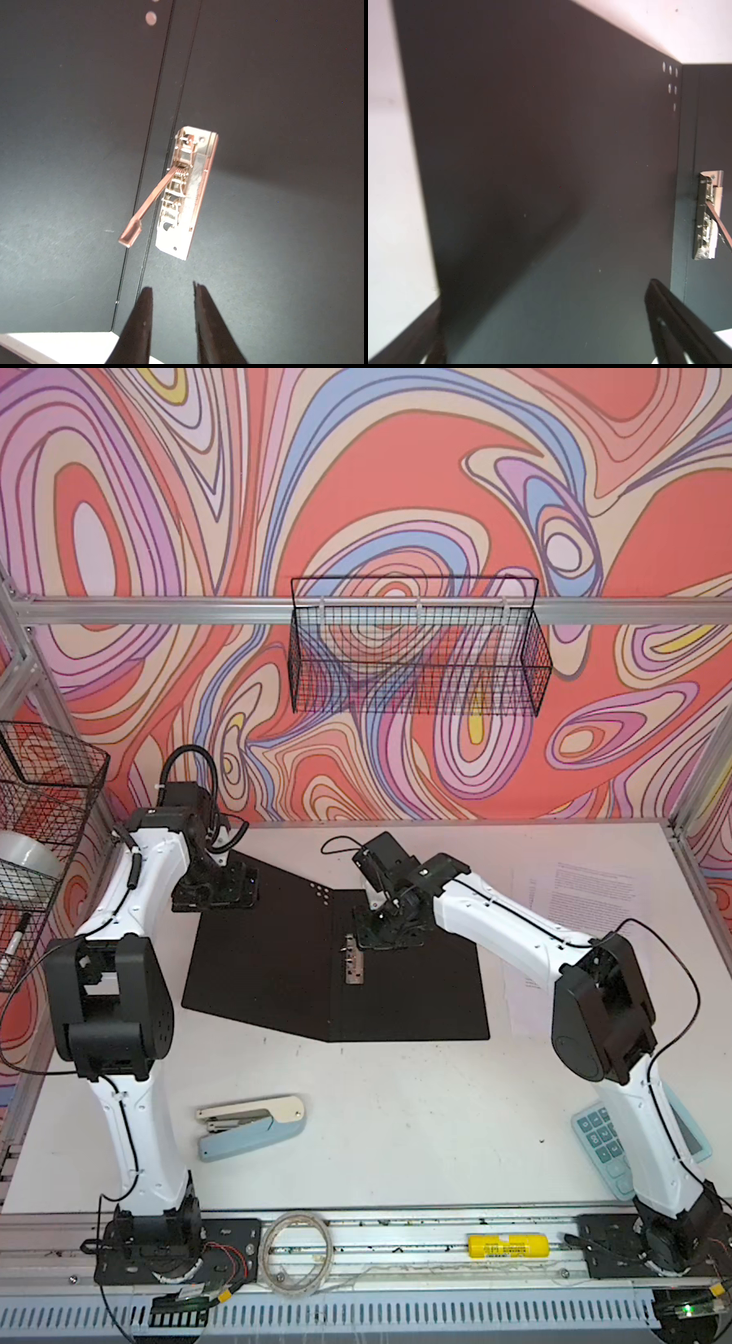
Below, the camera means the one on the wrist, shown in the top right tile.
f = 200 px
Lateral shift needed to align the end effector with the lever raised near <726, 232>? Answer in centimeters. Right 19.7 cm
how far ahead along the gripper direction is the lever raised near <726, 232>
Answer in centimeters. 11.4 cm
